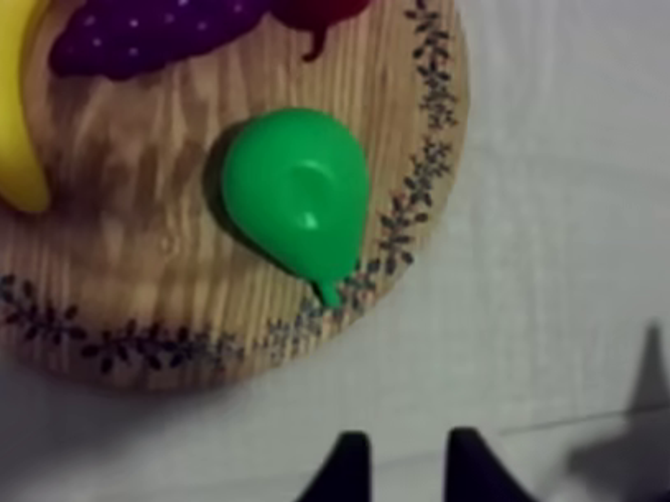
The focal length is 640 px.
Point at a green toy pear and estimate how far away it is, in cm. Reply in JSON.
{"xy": [290, 185], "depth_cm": 26.7}
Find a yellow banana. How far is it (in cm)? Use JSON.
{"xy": [0, 107], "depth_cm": 22.7}
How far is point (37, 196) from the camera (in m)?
0.253
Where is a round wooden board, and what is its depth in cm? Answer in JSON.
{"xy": [145, 247], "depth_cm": 29.6}
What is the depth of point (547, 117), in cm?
40.9
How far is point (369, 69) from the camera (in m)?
0.340
